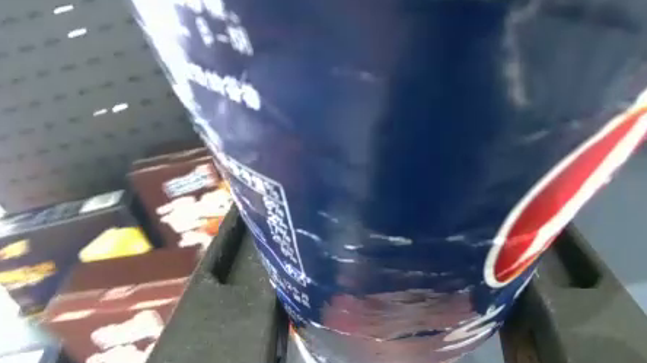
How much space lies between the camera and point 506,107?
38 mm

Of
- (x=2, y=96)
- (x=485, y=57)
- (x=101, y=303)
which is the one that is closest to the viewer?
(x=485, y=57)

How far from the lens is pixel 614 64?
3.6cm

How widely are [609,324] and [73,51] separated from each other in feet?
1.46

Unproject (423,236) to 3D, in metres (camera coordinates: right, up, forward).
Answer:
(0.011, -0.006, 0.052)

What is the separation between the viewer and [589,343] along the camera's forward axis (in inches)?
2.91

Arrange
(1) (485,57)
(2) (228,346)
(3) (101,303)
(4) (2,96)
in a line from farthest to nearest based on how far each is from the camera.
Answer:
(4) (2,96) → (3) (101,303) → (2) (228,346) → (1) (485,57)

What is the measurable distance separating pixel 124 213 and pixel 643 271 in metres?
0.43

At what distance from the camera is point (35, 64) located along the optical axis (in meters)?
0.42

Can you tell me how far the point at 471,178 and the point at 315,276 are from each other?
1.15 inches

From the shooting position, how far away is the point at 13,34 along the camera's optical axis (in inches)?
15.93

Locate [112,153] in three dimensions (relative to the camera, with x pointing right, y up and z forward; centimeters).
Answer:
(-20.2, 2.7, 47.6)

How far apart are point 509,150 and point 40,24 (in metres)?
0.45

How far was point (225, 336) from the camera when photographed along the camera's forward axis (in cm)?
7.7

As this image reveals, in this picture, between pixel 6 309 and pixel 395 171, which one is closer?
pixel 395 171

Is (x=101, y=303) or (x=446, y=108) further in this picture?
(x=101, y=303)

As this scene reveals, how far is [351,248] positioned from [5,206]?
57.2 centimetres

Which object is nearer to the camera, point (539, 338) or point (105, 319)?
point (539, 338)

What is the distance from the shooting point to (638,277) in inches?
14.24

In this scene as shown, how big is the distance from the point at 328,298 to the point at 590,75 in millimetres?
47

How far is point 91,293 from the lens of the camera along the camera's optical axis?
0.903 ft

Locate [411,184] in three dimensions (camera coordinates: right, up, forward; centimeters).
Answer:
(0.8, 0.0, 4.5)

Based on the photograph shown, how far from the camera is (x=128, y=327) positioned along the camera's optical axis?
0.27 metres
